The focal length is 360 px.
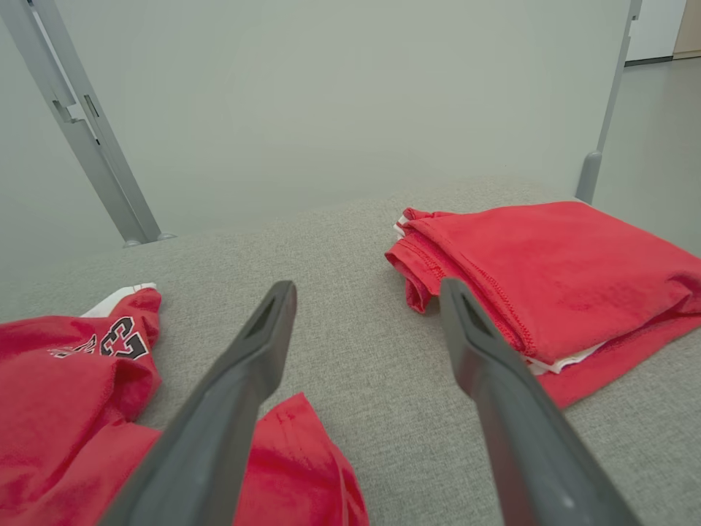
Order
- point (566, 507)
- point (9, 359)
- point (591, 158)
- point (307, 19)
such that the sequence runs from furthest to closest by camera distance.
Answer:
point (591, 158) > point (307, 19) > point (9, 359) > point (566, 507)

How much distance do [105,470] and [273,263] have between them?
206 mm

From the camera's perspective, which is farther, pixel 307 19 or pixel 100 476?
pixel 307 19

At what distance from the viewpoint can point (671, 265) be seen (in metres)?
0.223

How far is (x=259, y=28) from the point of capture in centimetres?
56.6

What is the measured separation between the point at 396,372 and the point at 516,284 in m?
0.095

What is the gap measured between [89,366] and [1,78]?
63.4 cm

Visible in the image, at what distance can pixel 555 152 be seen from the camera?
778 mm

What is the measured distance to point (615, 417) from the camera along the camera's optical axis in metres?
0.189

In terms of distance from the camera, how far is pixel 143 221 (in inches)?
27.66

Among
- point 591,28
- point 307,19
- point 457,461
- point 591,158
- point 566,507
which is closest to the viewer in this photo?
point 566,507

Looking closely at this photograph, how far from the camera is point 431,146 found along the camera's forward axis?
72.1 centimetres

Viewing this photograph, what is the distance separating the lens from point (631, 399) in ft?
0.639

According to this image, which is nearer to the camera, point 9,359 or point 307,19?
point 9,359

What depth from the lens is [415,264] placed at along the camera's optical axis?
0.248 meters

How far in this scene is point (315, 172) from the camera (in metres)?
0.707

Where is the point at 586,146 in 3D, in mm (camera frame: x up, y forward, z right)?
(259, 782, 524)

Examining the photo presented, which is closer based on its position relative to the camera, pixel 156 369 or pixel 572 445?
pixel 572 445

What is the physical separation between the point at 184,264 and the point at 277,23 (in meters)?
0.439

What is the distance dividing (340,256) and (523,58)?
1.967ft

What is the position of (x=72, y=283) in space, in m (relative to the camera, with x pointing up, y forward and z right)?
(-0.020, 0.359, -0.280)

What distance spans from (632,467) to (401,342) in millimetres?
134

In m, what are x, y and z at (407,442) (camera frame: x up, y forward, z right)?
(-0.095, 0.190, 0.030)
